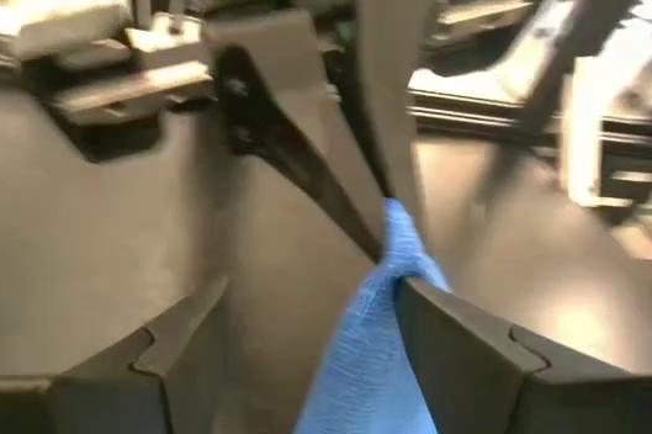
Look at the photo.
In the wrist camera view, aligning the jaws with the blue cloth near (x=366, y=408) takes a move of 1.5 cm right and 3.4 cm down.
